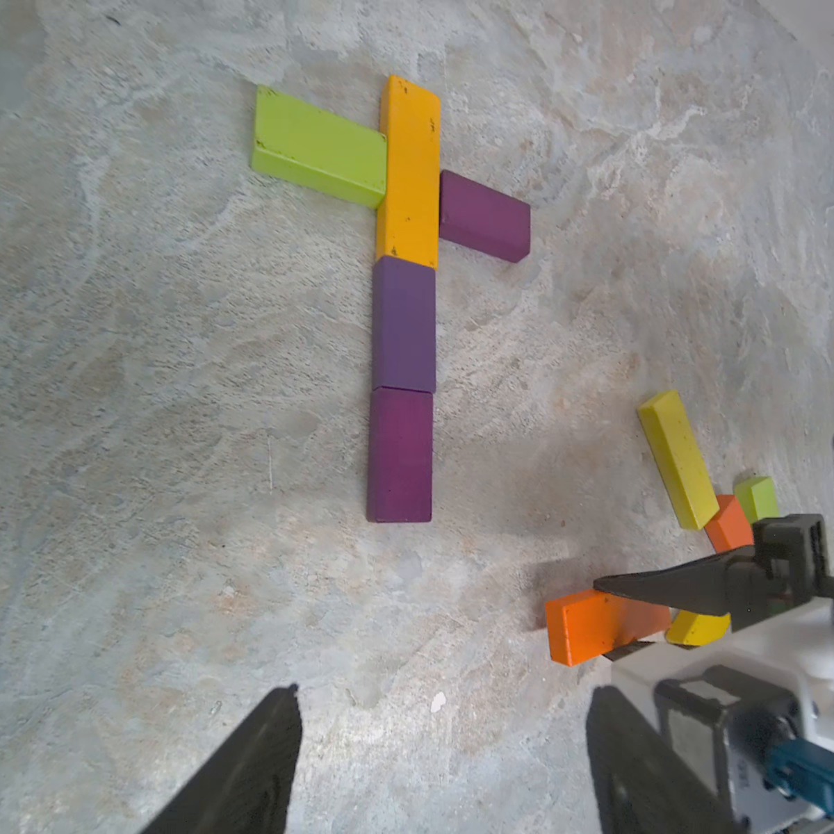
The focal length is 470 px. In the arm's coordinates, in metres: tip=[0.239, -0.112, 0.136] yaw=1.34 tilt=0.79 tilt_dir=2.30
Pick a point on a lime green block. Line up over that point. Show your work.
Lime green block: at (320, 148)
Where the gripper would land: (305, 604)
Offset right in the image ≈ -0.005 m (measured in the arm's xy plane; from this camera angle, the point appears right of the landing spot)
Offset up in the image ≈ 0.188 m
Image right, in the arm's axes = (cos(yaw), sin(yaw)) = (cos(1.34), sin(1.34)) = (0.229, 0.973)
Image up, in the arm's axes = (-sin(yaw), cos(yaw)) = (-0.973, 0.229)
Move = offset right × image right + offset up × image up = -0.005 × (0.229, 0.973) + 0.188 × (-0.973, 0.229) = (-0.184, 0.038) m
Goal = tip + move = (0.239, -0.112) + (-0.184, 0.038) = (0.055, -0.074) m
Length of the move = √((-0.184)² + 0.038²) = 0.188 m
Lined up already (within 0.02 m)? 0.188 ≥ 0.02, so no
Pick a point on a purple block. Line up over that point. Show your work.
Purple block: at (483, 214)
Where the gripper would land: (305, 604)
Offset right in the image ≈ 0.082 m
Offset up in the image ≈ 0.185 m
Image right, in the arm's axes = (cos(yaw), sin(yaw)) = (cos(1.34), sin(1.34)) = (0.229, 0.973)
Image up, in the arm's axes = (-sin(yaw), cos(yaw)) = (-0.973, 0.229)
Move = offset right × image right + offset up × image up = 0.082 × (0.229, 0.973) + 0.185 × (-0.973, 0.229) = (-0.161, 0.122) m
Goal = tip + move = (0.239, -0.112) + (-0.161, 0.122) = (0.078, 0.010) m
Length of the move = √((-0.161)² + 0.122²) = 0.202 m
Lined up already (within 0.02 m)? 0.202 ≥ 0.02, so no
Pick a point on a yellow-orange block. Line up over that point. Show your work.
Yellow-orange block: at (409, 169)
Where the gripper would land: (305, 604)
Offset right in the image ≈ 0.039 m
Offset up in the image ≈ 0.194 m
Image right, in the arm's axes = (cos(yaw), sin(yaw)) = (cos(1.34), sin(1.34)) = (0.229, 0.973)
Image up, in the arm's axes = (-sin(yaw), cos(yaw)) = (-0.973, 0.229)
Move = offset right × image right + offset up × image up = 0.039 × (0.229, 0.973) + 0.194 × (-0.973, 0.229) = (-0.180, 0.082) m
Goal = tip + move = (0.239, -0.112) + (-0.180, 0.082) = (0.059, -0.030) m
Length of the move = √((-0.180)² + 0.082²) = 0.198 m
Lined up already (within 0.02 m)? 0.198 ≥ 0.02, so no
